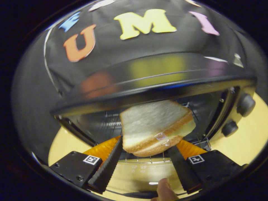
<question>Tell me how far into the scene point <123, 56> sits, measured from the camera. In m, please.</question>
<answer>0.460</answer>
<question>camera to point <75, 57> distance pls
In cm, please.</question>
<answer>48.1</answer>
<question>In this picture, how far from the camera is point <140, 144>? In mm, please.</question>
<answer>111</answer>
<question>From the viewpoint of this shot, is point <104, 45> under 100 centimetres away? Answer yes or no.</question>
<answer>Yes.</answer>
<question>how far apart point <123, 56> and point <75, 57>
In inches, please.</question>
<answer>14.3</answer>
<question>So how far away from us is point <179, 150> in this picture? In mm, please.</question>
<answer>86</answer>
